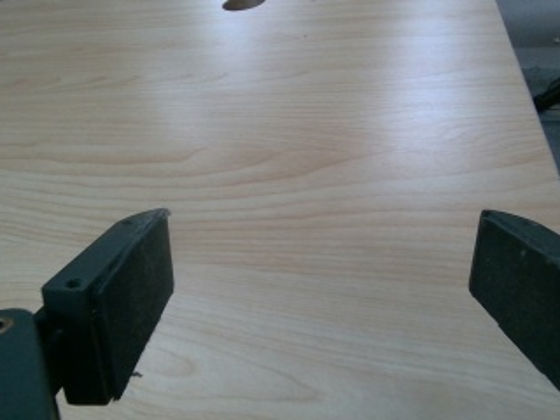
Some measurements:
[request] distance from camera to point (389, 67)? (Unit: metres) Just the number.
[reply] 0.280
[request] distance from camera to point (324, 350)? (Unit: metres) Just the number.
[reply] 0.146
[request] distance from camera to point (93, 100)? (Unit: metres) Just the number.
[reply] 0.318
[request] distance from camera to point (137, 177)? (Unit: metres) Just the number.
[reply] 0.238
[request] distance from camera to point (203, 333)? (Unit: metres) Just the number.
[reply] 0.159
[request] distance from camera to point (277, 343)? (Unit: metres) Just the number.
[reply] 0.151
